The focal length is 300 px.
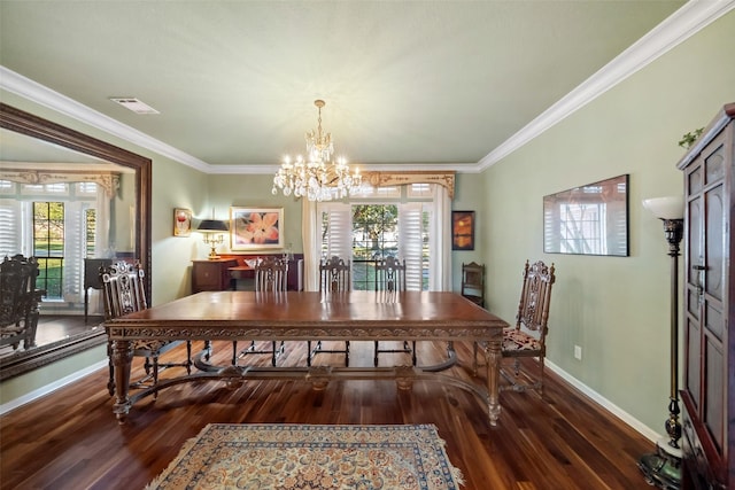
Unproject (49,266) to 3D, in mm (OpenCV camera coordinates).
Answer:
(-2850, 196, 2709)

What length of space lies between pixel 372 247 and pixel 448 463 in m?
3.64

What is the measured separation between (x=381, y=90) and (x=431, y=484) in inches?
109

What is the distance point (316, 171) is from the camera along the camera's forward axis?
2910mm

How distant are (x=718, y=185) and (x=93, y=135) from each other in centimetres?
456

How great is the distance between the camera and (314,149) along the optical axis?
285 cm

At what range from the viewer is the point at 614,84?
7.48 ft

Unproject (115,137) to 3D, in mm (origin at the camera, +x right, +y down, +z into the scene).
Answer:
(-2790, -1195, 3340)

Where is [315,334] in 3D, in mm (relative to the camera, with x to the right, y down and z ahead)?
(-359, 616, 2076)

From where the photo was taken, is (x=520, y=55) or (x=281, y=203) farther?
(x=281, y=203)

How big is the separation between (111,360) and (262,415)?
1.28 metres

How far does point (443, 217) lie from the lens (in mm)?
4891

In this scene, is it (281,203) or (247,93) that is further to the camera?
(281,203)

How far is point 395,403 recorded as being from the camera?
8.14 feet

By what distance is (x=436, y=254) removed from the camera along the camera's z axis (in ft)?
16.3

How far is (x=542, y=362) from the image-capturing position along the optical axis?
242 centimetres

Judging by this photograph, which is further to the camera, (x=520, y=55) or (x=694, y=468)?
(x=520, y=55)

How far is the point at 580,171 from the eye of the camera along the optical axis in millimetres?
2682

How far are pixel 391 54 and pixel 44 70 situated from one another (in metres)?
2.59

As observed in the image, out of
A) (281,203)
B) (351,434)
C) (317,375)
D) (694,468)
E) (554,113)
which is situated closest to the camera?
(694,468)

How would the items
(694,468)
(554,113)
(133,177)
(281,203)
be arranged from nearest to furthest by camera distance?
(694,468)
(554,113)
(133,177)
(281,203)

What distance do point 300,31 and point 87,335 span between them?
3488 millimetres

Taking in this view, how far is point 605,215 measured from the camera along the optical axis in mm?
2387
